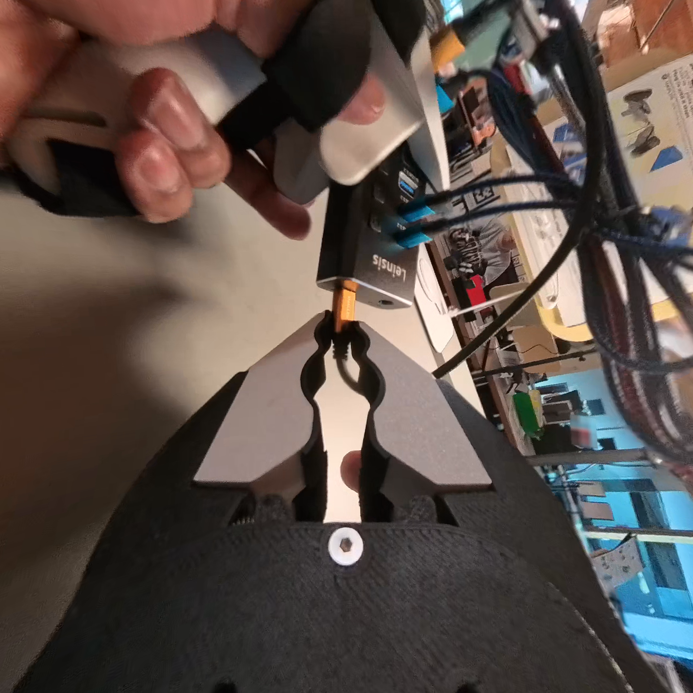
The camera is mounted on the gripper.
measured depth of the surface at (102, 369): 10 centimetres
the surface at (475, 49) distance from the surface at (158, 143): 16 centimetres
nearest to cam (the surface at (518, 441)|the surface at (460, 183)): the surface at (518, 441)
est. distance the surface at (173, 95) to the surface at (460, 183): 551 centimetres
